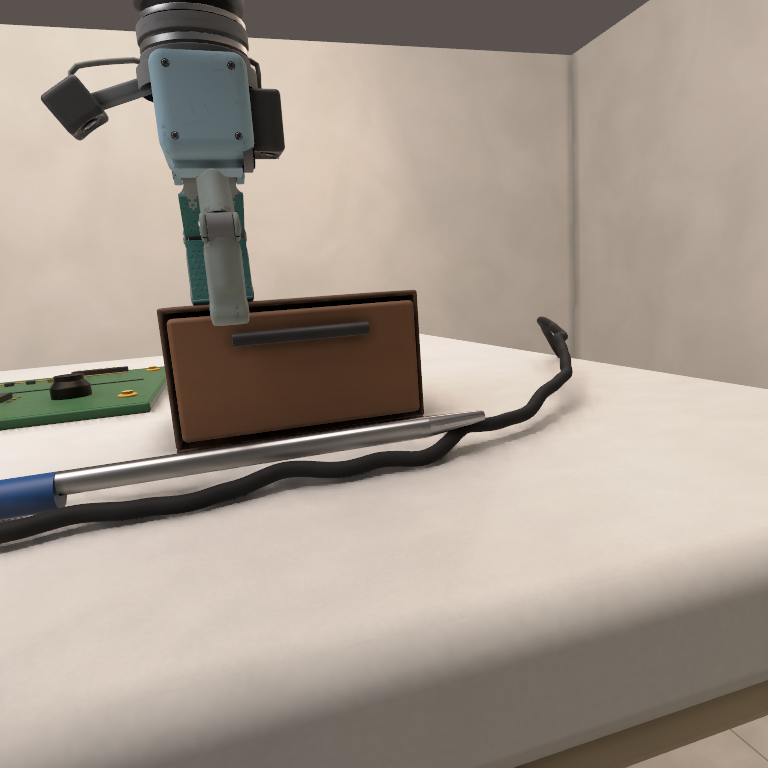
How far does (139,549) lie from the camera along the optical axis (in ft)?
0.839

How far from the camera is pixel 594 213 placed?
232.9 centimetres

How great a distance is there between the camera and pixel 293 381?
41.9cm

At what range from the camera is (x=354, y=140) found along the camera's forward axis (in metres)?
2.143

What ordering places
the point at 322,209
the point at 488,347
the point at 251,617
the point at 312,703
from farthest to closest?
the point at 322,209 → the point at 488,347 → the point at 251,617 → the point at 312,703

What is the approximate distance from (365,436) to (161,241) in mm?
1923

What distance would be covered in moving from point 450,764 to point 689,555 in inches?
4.78

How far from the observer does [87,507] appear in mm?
281

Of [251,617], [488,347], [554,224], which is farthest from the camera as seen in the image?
[554,224]

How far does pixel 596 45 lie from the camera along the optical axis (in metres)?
2.201

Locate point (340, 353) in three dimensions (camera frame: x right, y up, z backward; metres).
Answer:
(-0.034, 0.024, -0.427)

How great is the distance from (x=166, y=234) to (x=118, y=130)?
0.375 metres

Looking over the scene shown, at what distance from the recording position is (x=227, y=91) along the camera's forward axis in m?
0.301

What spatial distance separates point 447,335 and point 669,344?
861mm

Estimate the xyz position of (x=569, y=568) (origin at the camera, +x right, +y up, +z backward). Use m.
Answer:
(0.072, -0.072, -0.212)

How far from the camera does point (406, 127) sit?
7.196ft

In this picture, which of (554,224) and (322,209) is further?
(554,224)

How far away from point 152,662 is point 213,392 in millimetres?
249

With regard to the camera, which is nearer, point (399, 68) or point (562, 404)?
point (562, 404)

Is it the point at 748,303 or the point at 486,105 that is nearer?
the point at 748,303

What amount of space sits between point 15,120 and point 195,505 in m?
2.119

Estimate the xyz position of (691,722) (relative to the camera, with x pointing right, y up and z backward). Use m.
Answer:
(0.138, -0.152, -0.244)

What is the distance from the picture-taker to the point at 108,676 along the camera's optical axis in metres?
0.169
